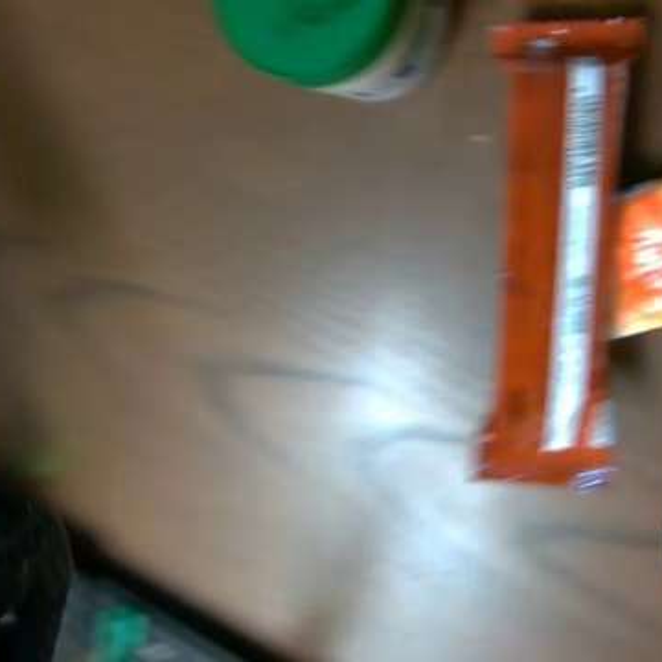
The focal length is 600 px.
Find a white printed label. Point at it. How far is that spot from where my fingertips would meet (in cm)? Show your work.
Where the fingertips would meet: at (353, 547), depth: about 9.5 cm
White printed label: at (570, 352), depth: about 21.8 cm
Forward = object depth - fingertip depth = 21.8 - 9.5 = 12.3 cm
Right of the fingertips: about 7.9 cm
Down from the fingertips: about -2.6 cm
Distance = sqrt(forward^2 + right^2 + down^2) = sqrt(12.3^2 + 7.9^2 + (-2.6)^2) = 14.8 cm
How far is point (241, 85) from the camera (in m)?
0.29
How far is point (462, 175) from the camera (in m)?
0.26
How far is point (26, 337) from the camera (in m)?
0.39
